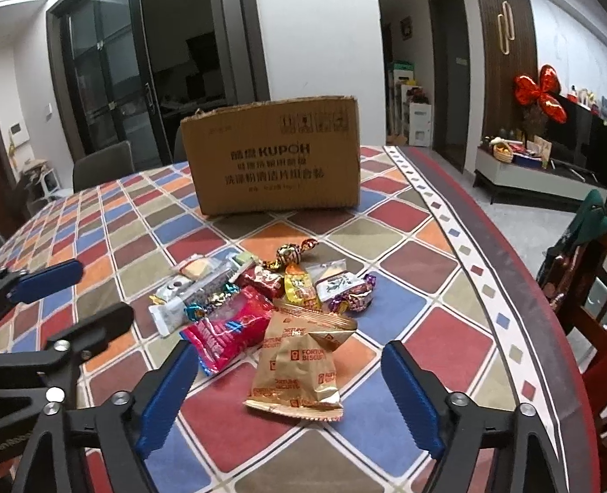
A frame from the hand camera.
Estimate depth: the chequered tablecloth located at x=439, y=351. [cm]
18.3 cm or so.
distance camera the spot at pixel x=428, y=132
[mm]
Close to 3061 mm.
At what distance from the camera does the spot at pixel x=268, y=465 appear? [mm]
Roughly 125 mm.
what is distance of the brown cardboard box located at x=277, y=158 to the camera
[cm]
Roughly 33.0 cm.
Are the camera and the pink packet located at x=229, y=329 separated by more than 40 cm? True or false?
False
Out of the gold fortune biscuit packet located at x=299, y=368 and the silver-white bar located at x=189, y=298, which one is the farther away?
My answer is the silver-white bar.
